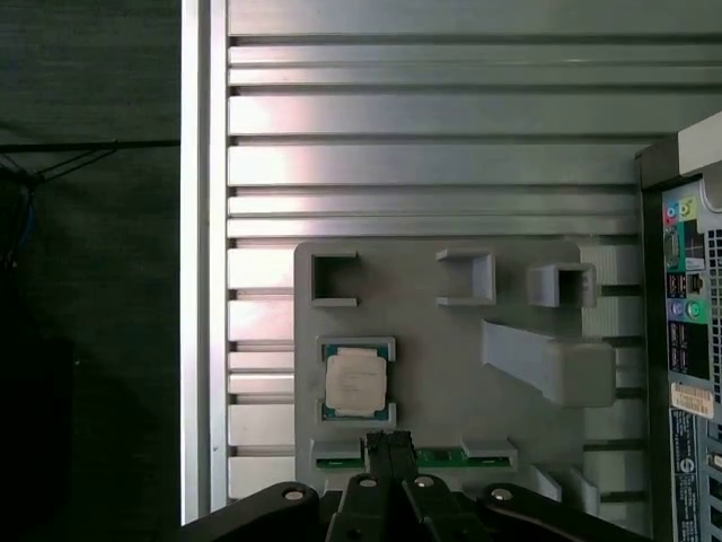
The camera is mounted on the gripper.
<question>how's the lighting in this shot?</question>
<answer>dim, with soft glare on the metal</answer>
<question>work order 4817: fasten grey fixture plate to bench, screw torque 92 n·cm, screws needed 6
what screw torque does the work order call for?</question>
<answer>it calls for a screw torque of 92 n·cm.</answer>
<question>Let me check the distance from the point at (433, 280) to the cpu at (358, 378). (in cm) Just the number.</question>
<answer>9.2</answer>
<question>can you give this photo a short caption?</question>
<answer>robot gripper over a grey parts holder</answer>
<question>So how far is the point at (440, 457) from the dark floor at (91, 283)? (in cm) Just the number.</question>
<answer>115.6</answer>
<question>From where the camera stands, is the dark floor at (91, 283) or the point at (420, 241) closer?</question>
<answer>point at (420, 241)</answer>
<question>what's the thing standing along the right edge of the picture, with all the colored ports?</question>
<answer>back of a desktop computer</answer>
